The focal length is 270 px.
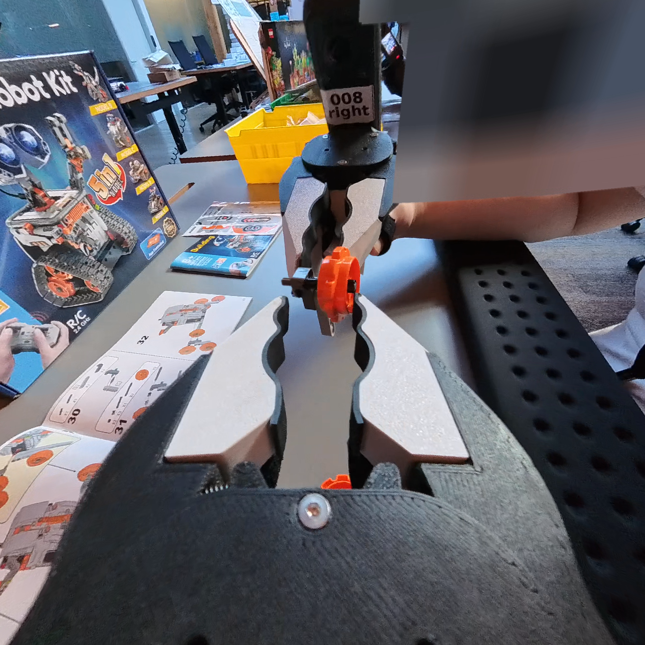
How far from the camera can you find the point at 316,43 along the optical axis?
0.551 feet

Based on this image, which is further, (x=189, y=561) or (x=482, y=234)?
(x=482, y=234)

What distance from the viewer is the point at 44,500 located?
18.3cm

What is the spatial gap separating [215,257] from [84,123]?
192mm

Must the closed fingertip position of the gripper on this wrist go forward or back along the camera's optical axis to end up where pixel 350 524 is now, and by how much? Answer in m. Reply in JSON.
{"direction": "back", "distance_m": 0.104}

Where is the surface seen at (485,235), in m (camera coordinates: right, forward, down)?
(0.193, 0.321, -0.103)

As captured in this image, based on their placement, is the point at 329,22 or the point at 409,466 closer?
the point at 409,466

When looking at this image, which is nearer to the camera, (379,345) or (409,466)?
(409,466)

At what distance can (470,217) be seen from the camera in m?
0.302

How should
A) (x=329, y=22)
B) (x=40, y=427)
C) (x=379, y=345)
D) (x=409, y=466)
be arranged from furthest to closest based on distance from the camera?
(x=40, y=427), (x=329, y=22), (x=379, y=345), (x=409, y=466)

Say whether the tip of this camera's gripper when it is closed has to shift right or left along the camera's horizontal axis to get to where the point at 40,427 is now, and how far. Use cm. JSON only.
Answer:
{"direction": "left", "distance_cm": 24.2}

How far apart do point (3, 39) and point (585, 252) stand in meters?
6.051

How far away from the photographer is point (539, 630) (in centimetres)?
3.8

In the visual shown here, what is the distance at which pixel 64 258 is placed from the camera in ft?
0.956

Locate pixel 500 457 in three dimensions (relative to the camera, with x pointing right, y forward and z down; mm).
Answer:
(41, 63, 31)

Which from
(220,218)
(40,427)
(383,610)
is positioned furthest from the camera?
(220,218)

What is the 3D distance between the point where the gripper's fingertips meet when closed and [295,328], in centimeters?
14.3

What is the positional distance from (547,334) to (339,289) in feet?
0.689

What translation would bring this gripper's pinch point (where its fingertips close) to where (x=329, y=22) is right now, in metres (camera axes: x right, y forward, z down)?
(0.005, 0.005, -0.161)

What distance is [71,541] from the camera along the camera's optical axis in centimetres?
5.0

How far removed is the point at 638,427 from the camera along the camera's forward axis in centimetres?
17.6

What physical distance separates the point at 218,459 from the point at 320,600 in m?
0.034

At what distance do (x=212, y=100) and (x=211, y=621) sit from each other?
5.305 meters

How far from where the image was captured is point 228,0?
3.305 feet

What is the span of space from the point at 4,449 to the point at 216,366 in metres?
0.256

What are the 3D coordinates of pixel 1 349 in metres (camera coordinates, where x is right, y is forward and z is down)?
(-0.291, 0.245, 0.025)

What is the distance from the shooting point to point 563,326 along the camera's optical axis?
23.7 centimetres
